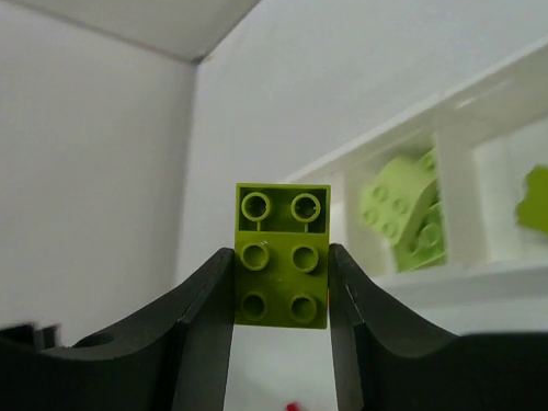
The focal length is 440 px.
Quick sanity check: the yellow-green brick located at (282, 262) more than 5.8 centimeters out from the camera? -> yes
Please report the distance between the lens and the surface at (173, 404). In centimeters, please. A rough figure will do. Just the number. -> 7
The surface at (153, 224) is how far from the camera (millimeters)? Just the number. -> 822
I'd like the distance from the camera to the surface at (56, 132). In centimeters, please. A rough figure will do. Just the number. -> 75
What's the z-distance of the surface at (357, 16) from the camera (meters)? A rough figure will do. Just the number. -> 0.40
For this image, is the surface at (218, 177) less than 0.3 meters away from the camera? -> no
